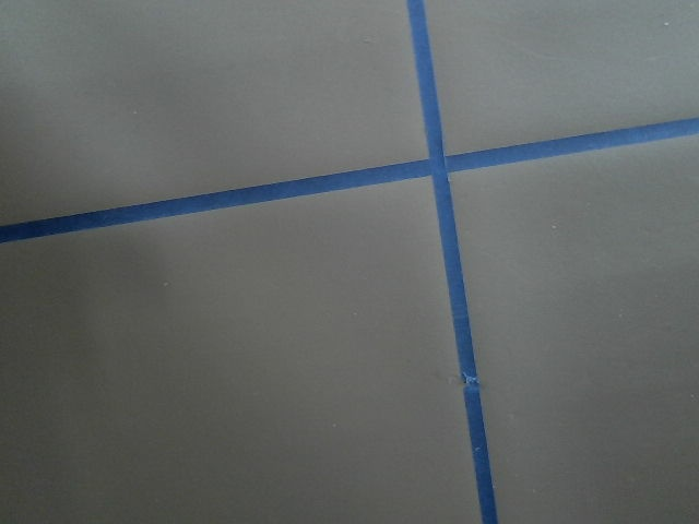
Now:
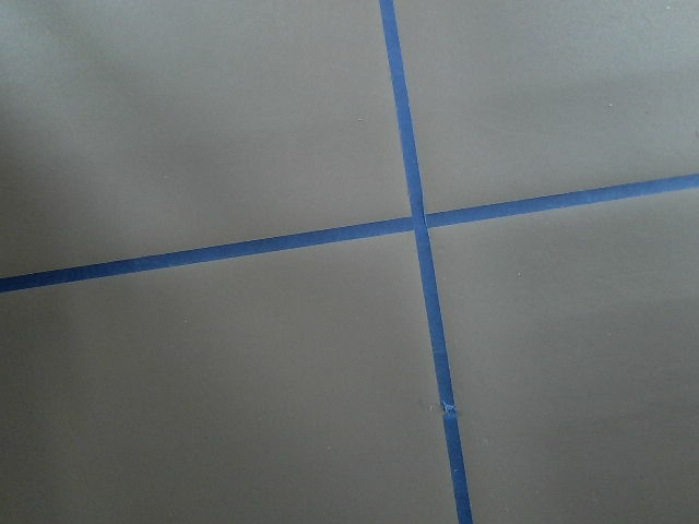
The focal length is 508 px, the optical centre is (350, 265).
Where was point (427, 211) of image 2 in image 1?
[447, 152]
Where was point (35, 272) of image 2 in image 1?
out of view
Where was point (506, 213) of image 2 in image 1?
[540, 154]
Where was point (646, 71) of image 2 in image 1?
out of view
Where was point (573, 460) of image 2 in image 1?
[609, 436]
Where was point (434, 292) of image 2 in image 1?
[454, 248]
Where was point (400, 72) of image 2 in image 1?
out of view
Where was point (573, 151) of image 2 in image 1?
[621, 80]
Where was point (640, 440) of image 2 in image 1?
[684, 414]
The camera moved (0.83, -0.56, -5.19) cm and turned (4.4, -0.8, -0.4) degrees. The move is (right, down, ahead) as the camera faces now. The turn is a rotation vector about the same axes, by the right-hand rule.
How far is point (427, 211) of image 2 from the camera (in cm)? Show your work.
Match in image 1: (447, 152)
Lens distortion: small
Without the rotation = (447, 152) rotated by (-4.4, 0.8, 0.4) degrees = (454, 193)
Disparity in x = 454 - 427 = 27 px
Pixels from centre = 454 - 350 = 104 px
Depth = (focal length · move right - pixels from centre · move ahead) / disparity = (508 · 0.83 - 104 · (-5.19)) / 27 = (421.64 - (-539.76)) / 27 = 961.4 / 27 = 35.6 cm
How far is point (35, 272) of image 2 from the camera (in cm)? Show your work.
Match in image 1: out of view, so can't triangulate
Estimated depth ≈ 36.1 cm
